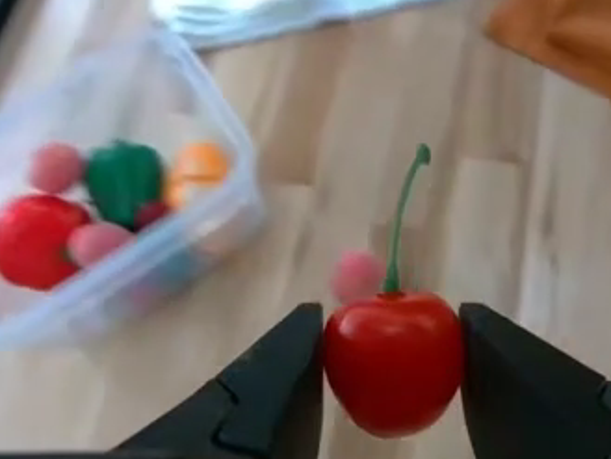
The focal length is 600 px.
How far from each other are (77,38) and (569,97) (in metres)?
0.356

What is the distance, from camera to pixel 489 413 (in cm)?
8.6

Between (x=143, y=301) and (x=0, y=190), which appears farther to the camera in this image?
(x=0, y=190)

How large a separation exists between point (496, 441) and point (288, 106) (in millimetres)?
336

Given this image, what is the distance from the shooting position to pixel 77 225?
349mm

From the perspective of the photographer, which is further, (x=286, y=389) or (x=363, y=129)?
(x=363, y=129)

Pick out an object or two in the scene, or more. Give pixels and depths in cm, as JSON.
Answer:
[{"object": "red cherry", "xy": [394, 363], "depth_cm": 9.1}]

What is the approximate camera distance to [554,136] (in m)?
0.349

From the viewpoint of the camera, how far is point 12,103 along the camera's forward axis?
1.492 feet

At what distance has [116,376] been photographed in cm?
35.1

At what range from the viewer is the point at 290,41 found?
419 millimetres

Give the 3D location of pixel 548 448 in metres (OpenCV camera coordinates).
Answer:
(0.028, 0.025, 0.068)

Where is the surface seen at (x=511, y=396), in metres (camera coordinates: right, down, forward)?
(0.027, 0.022, 0.077)

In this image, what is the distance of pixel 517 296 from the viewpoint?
1.040 ft

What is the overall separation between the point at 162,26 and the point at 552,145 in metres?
0.288

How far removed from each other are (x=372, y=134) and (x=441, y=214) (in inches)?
2.75

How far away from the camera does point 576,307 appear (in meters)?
0.308

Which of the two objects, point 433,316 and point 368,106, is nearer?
point 433,316
